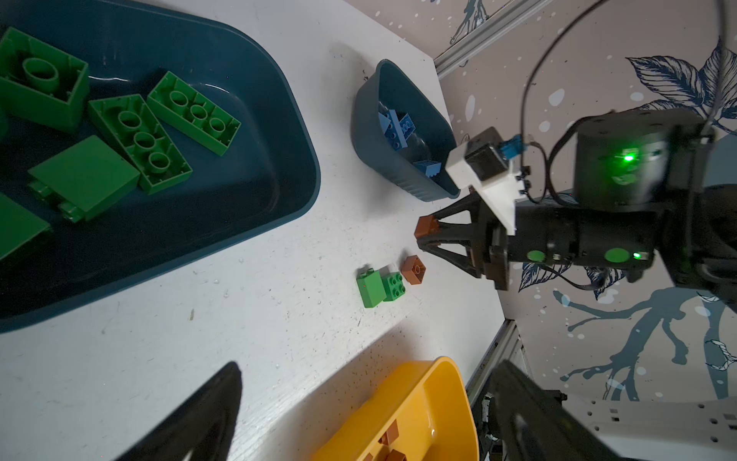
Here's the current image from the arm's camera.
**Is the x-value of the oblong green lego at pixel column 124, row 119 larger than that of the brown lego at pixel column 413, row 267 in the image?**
no

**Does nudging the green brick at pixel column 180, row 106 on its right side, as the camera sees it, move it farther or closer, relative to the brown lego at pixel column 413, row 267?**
farther

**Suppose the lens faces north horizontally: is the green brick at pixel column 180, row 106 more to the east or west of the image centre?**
west

